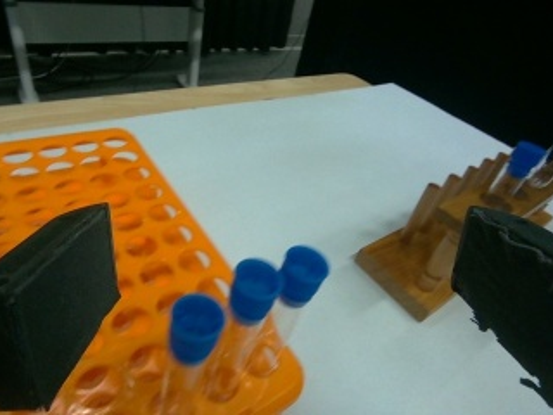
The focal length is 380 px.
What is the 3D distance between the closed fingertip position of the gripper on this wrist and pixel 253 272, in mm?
18

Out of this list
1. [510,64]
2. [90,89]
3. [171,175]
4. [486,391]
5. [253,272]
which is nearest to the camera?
[253,272]

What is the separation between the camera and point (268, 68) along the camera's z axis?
7.929ft

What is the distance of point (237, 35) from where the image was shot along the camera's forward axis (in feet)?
7.970

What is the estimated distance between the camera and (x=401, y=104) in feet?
2.034

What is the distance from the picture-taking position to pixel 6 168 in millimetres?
233

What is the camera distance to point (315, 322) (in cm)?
25.8

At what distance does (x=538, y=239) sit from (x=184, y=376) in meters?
0.105

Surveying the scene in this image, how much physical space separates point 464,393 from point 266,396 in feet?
0.492

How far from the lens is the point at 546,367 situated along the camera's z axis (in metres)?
0.067

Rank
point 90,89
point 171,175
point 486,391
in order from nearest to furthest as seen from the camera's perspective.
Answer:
1. point 486,391
2. point 171,175
3. point 90,89

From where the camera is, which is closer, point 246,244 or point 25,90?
point 246,244

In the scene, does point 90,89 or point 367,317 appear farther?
point 90,89

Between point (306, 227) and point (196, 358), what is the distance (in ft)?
0.754

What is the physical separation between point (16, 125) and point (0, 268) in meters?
0.410

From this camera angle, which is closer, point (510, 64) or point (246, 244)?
point (246, 244)

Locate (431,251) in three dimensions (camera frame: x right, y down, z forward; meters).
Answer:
(0.127, 0.037, 0.320)

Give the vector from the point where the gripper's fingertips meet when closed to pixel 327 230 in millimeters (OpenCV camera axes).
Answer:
(43, 13, 221)

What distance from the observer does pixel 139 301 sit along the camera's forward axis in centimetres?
18.3

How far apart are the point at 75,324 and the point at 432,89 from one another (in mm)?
1250

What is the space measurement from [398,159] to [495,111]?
72.1 centimetres

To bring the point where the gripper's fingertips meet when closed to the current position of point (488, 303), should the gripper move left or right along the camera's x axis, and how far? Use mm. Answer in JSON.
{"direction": "right", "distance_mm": 42}

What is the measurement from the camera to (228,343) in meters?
0.142

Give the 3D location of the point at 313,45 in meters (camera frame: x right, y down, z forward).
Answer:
(0.149, -0.662, 1.550)

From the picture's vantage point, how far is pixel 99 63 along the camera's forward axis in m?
1.936

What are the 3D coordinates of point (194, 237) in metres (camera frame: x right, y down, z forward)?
(-0.050, 0.018, 0.226)

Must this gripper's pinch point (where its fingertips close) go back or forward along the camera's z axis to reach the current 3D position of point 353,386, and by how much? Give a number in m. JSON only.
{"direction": "forward", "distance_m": 0.115}
